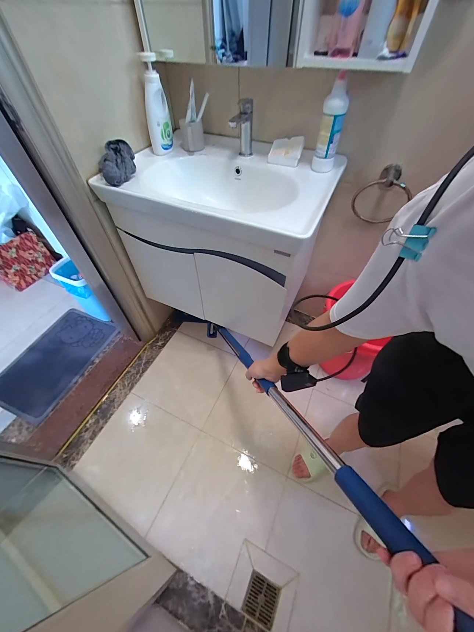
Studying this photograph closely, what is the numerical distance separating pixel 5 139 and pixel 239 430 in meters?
1.185

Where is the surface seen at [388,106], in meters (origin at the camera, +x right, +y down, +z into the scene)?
(0.425, -0.585, 0.673)

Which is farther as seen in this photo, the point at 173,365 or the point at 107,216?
the point at 173,365

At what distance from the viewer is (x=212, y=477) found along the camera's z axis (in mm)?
937

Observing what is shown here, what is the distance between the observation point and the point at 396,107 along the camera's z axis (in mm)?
676

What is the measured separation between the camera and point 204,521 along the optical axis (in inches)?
33.57

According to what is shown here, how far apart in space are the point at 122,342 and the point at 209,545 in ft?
3.173

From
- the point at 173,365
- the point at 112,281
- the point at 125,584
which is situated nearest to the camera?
the point at 125,584

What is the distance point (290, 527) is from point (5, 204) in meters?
2.052

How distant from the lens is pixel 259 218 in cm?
60.5

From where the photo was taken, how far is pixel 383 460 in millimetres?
877

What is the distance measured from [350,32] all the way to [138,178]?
2.198 ft

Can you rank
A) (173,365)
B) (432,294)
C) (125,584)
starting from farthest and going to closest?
(173,365) → (125,584) → (432,294)

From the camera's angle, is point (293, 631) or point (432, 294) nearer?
point (432, 294)

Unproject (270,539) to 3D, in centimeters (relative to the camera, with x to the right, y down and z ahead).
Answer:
(11.4, 76.4, 82.3)

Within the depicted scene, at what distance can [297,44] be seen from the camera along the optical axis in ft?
2.039

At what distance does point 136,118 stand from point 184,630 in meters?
1.616

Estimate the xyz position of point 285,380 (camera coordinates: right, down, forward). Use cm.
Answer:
(10.0, 13.4, 49.6)

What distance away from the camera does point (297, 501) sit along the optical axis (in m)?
0.887

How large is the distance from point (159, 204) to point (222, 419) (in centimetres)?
84.2

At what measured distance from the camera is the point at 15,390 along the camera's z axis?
3.832 feet

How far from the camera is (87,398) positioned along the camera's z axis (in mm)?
1143

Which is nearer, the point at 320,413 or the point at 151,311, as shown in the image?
the point at 320,413
